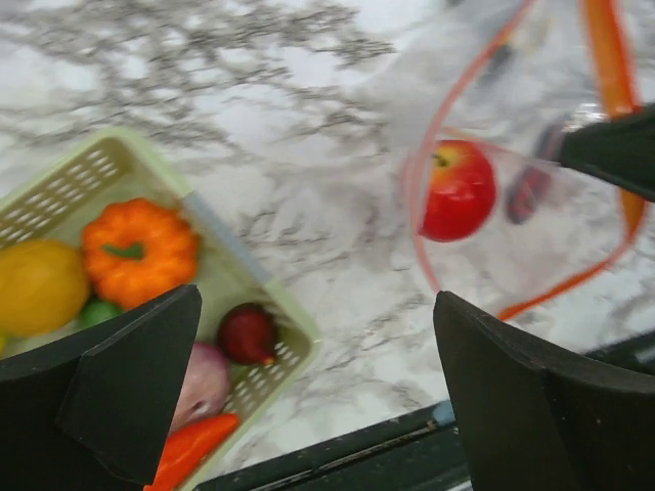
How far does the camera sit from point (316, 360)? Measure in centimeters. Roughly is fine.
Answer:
Point (316, 360) sits about 38 centimeters away.
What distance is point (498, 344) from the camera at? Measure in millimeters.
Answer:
That's 91 millimeters.
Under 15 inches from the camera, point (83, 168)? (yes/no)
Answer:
yes
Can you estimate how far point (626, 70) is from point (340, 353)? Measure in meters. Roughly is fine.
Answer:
Approximately 0.31 meters.
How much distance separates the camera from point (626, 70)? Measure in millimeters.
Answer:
The camera is 161 millimeters from point (626, 70).
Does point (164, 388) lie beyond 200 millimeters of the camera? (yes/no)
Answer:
no
